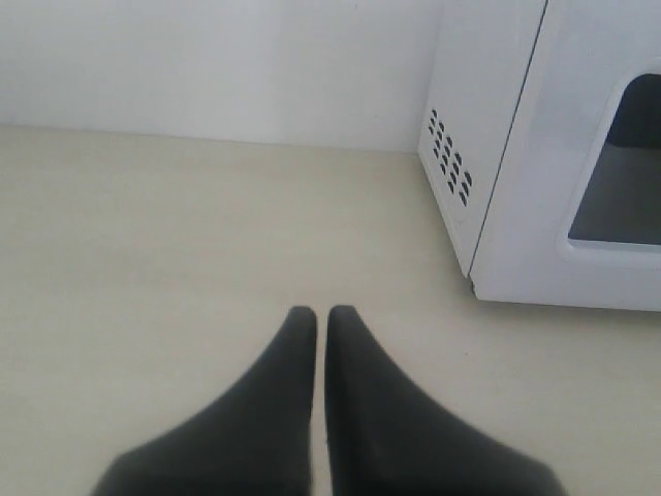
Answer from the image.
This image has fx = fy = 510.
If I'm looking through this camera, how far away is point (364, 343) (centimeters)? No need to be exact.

Approx. 10 cm

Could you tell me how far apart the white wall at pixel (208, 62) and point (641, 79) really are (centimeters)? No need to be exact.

Approx. 45 cm

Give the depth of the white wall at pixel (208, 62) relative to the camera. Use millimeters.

Approx. 600 mm

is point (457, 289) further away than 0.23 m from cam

Yep

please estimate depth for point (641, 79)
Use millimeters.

Approx. 304 mm

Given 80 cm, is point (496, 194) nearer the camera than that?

Yep

